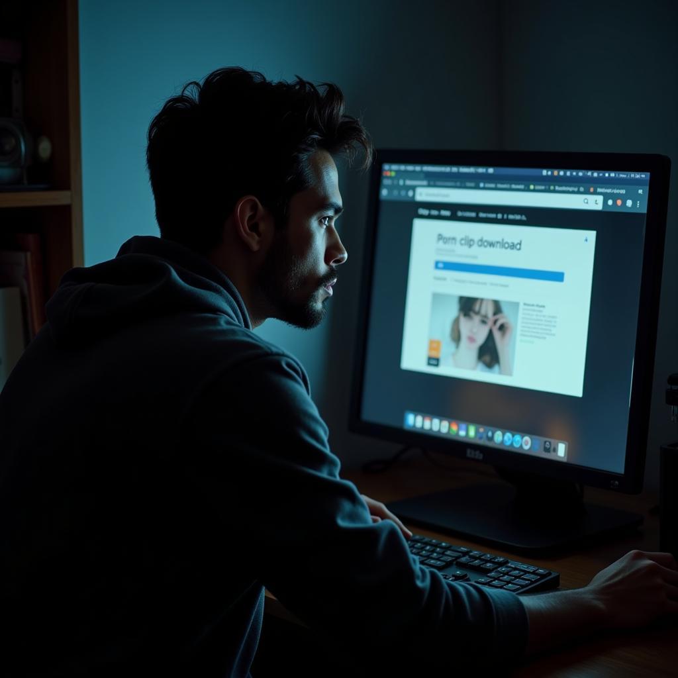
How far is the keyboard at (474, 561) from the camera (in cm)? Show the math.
Edge pixels: (409, 547), (558, 586)
Physical size: about 20.1 cm
Apparent size = sqrt((558 - 409)^2 + (586 - 547)^2) = 154 px
Focal length: about 910 px
Distance = focal length * physical size / apparent size = 910 * 20.1 / 154 = 118.8 cm
